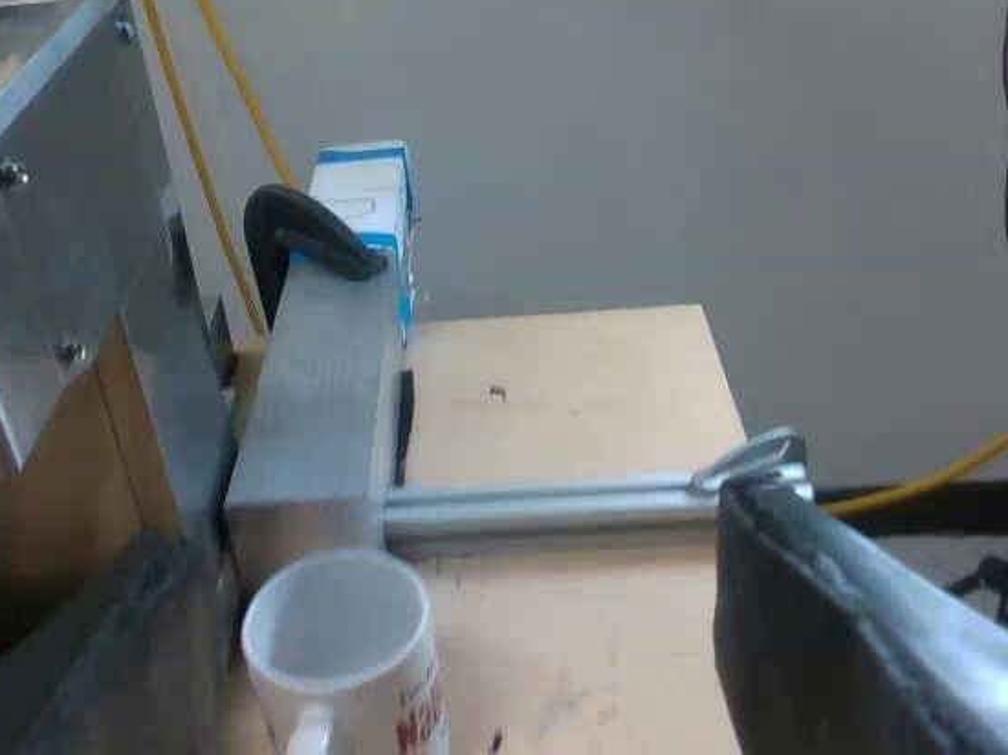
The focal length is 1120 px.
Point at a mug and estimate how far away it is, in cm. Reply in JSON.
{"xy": [338, 647], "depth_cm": 53.7}
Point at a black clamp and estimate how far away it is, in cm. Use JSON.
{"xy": [312, 233], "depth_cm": 76.8}
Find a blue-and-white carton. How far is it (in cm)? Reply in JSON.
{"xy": [367, 224], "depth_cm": 80.5}
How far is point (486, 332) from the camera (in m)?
0.853
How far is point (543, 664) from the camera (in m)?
0.574
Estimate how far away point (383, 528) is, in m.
0.634
